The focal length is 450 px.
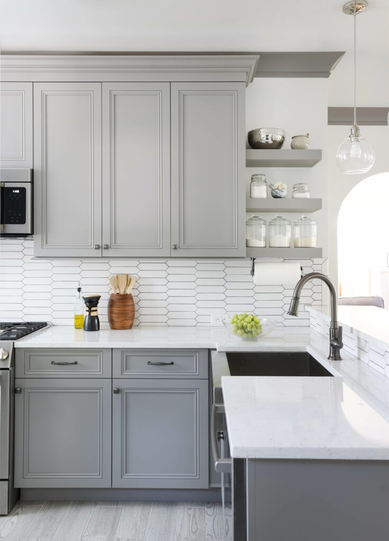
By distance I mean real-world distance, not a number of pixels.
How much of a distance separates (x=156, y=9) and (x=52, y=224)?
134 centimetres

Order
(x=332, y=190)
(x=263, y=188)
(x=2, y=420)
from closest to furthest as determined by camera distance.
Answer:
(x=2, y=420), (x=263, y=188), (x=332, y=190)

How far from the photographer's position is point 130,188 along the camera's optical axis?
107 inches

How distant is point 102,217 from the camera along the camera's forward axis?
2.71m

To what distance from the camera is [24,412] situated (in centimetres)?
245

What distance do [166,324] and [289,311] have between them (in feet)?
4.37

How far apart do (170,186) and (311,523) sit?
2024mm

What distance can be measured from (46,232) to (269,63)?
1.79 metres

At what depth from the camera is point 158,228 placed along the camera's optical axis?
271 centimetres

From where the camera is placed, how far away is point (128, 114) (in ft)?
8.90

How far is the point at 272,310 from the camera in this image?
10.1 feet

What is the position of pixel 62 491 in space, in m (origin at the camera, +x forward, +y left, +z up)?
(2.50, 0.74, -1.23)

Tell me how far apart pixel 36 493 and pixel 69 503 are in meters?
0.19

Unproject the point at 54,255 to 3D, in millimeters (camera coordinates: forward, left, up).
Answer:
(2721, 852, 88)

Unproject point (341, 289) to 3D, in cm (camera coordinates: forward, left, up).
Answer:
(777, -255, -33)

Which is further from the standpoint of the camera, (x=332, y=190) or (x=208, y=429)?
(x=332, y=190)

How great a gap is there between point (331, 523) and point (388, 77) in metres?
3.10

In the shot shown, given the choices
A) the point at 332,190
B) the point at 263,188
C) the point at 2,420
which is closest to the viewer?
the point at 2,420

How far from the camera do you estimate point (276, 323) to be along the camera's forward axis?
2.88 m

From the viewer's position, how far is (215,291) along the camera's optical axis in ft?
10.1

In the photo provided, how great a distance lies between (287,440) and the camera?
1.09m

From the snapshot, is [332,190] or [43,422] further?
[332,190]

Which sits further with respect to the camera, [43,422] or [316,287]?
[316,287]
